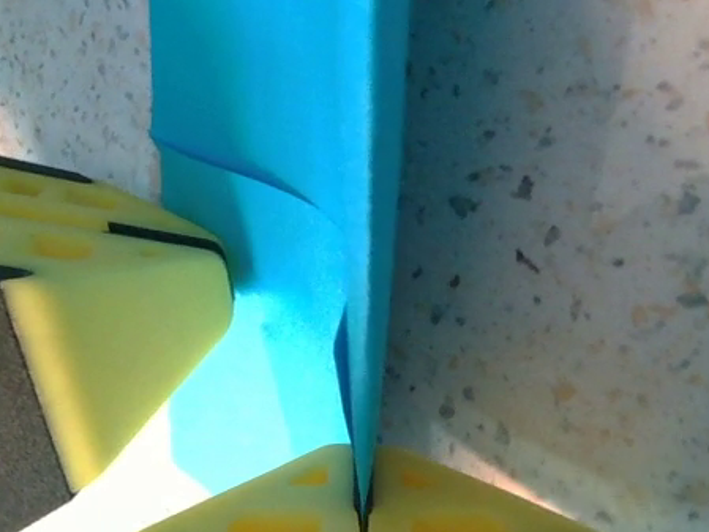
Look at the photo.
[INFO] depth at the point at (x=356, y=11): 8.3 cm.
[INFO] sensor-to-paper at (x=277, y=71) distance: 10.0 cm.
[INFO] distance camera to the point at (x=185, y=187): 12.6 cm.
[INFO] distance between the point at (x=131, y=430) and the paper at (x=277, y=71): 6.2 cm.
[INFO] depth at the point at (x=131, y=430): 9.8 cm.
